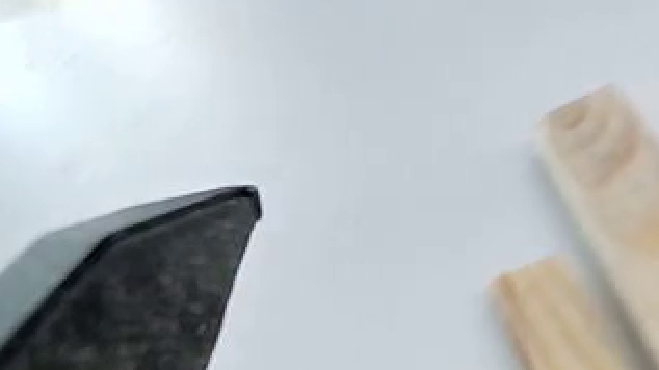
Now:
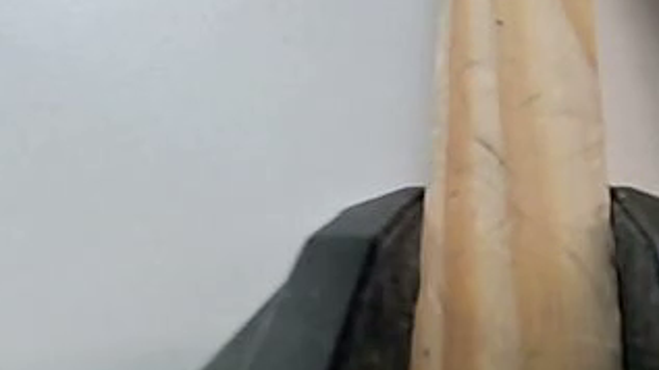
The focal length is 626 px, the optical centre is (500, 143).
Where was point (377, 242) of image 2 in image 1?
out of view
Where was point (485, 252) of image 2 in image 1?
out of view
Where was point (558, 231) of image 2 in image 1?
out of view
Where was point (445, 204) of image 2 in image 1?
out of view
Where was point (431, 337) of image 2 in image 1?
out of view
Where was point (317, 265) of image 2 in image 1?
on the gripper
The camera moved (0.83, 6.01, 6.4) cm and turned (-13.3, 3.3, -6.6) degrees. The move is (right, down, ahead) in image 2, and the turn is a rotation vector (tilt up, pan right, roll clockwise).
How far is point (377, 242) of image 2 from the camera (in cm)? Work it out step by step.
Same point in image 1: out of view, so can't triangulate
Estimated depth ≈ 7.4 cm
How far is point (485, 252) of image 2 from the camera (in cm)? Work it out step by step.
Same point in image 1: out of view, so can't triangulate
Estimated depth ≈ 9.0 cm
